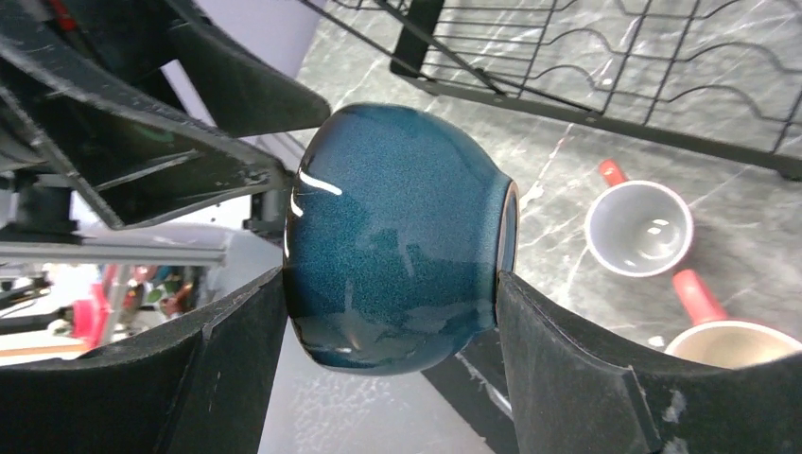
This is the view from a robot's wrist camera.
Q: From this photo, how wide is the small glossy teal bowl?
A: about 3.2in
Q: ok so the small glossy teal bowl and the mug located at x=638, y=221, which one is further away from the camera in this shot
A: the mug
